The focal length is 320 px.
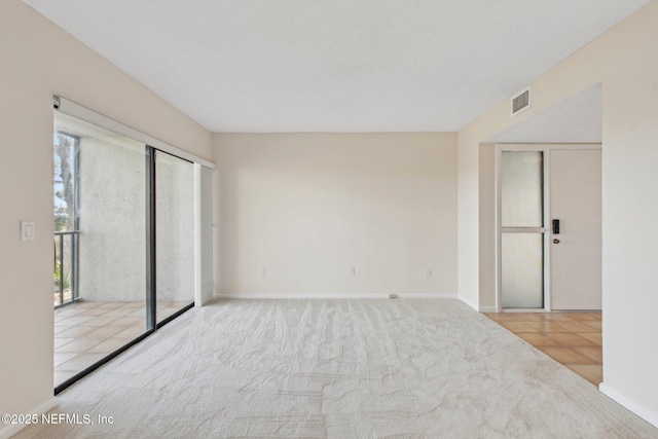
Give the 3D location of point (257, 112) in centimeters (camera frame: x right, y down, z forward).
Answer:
(-89, -133, 400)

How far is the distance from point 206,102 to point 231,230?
2023 mm

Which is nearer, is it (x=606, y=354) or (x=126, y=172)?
(x=606, y=354)

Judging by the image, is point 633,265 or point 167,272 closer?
point 633,265

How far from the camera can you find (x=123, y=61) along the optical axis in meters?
2.68

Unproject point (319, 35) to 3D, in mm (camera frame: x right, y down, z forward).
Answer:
(-69, -1300, 2277)

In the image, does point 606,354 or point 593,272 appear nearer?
point 606,354

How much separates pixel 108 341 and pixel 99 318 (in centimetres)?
76

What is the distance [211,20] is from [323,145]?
298 cm

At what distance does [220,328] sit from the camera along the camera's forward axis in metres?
3.62

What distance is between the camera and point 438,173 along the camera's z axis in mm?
5004

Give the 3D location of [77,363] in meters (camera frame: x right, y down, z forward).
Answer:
(-2.10, 1.20, 2.70)

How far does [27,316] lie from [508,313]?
4826mm

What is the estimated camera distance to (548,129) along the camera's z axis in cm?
354

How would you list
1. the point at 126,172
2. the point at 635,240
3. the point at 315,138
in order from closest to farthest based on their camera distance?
1. the point at 635,240
2. the point at 126,172
3. the point at 315,138

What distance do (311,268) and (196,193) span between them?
2002 mm

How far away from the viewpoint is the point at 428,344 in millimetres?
3156

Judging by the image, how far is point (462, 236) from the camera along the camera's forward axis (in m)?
4.86

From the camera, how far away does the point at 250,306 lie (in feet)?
14.8

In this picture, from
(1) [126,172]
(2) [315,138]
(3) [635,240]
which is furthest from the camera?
(2) [315,138]

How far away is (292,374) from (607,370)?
2.26 metres

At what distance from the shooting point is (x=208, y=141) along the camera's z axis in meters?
4.89

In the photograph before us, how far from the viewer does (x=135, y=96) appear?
306 cm
